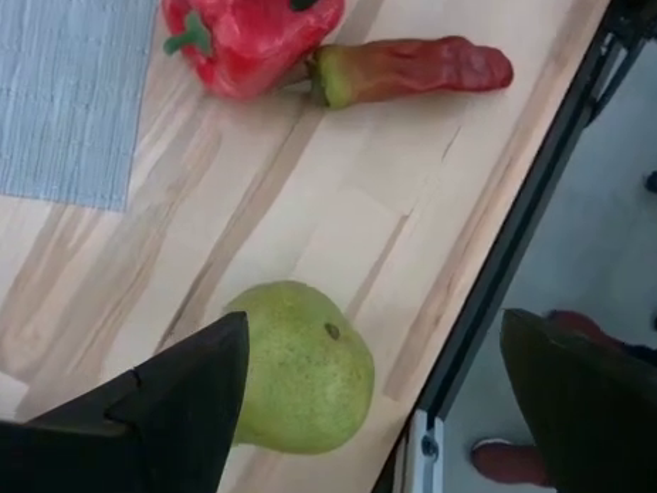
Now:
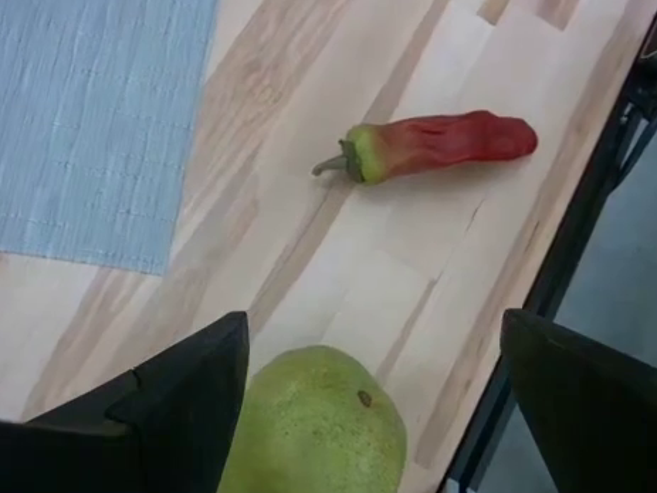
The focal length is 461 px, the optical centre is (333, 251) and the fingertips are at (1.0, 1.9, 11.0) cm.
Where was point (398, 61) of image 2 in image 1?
out of view
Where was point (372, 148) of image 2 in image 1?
[339, 70]
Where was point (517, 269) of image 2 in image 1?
[490, 203]
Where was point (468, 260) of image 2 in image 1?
[441, 194]
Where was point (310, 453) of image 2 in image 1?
[275, 384]
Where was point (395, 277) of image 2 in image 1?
[365, 213]
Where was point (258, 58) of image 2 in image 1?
out of view
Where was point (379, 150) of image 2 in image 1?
[346, 73]
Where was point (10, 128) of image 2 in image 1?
out of view
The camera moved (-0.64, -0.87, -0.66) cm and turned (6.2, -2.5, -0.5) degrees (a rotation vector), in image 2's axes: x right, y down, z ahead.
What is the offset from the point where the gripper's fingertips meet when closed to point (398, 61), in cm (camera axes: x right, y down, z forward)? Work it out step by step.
In image 1: out of view, so can't triangulate
Estimated depth ≈ 29.4 cm
Right of the camera = (x − centre x) × depth ÷ focal length = (398 − 333) × 29.4 ÷ 461 = 4.1 cm
Down from the camera = (y − centre y) × depth ÷ focal length = (61 − 251) × 29.4 ÷ 461 = -12.1 cm
From the fingertips = (right, down, depth) − fingertips = (4.1, -12.1, 29.4) − (1.0, 1.9, 11.0) = (3.1, -14.0, 18.4) cm
If I closed now, would that point be between the fingertips? no
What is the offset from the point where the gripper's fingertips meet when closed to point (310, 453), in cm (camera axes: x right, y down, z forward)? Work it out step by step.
In image 1: (275, 384)
Lens distortion: small
With the camera's turn undone = (275, 384) rotated by (-6.2, 2.5, 0.5) degrees = (292, 439)
Disparity in x = 292 − 310 = -18 px
Pixels from centre = 292 − 333 = -41 px
Depth = (focal length × move right − pixels from centre × move ahead) ÷ disparity = (461 × (-0.64) − (-41) × (-0.66)) ÷ (-18) = (-295.04 − 27.06) ÷ (-18) = -322.1 ÷ (-18) = 17.9 cm
Right of the camera = (x − centre x) × depth ÷ focal length = (310 − 333) × 17.9 ÷ 461 = -0.9 cm
Down from the camera = (y − centre y) × depth ÷ focal length = (453 − 251) × 17.9 ÷ 461 = 7.8 cm
From the fingertips = (right, down, depth) − fingertips = (-0.9, 7.8, 17.9) − (1.0, 1.9, 11.0) = (-1.9, 5.9, 6.9) cm
If I closed now, would that point be between the fingertips? no
